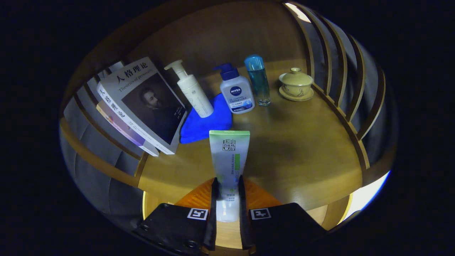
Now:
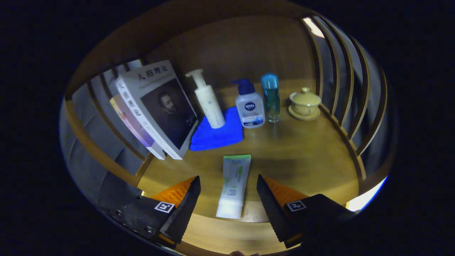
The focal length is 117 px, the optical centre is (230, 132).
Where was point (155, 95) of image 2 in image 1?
[137, 94]
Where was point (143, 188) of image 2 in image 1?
[144, 188]
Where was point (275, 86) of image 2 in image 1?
[260, 67]
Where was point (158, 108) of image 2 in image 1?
[142, 106]
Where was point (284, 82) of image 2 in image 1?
[271, 64]
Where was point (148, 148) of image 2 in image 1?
[140, 147]
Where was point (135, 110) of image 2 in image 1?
[119, 112]
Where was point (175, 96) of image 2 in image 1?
[158, 91]
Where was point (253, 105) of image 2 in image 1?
[239, 89]
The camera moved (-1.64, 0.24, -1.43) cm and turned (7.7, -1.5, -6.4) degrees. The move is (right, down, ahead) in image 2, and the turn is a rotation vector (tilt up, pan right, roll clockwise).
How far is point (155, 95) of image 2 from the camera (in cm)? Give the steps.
In image 1: (137, 94)
Lens distortion: too large to triangulate
Estimated depth ≈ 20.0 cm
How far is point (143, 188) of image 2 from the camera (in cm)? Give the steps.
In image 1: (144, 188)
Lens distortion: too large to triangulate
Estimated depth ≈ 21.2 cm
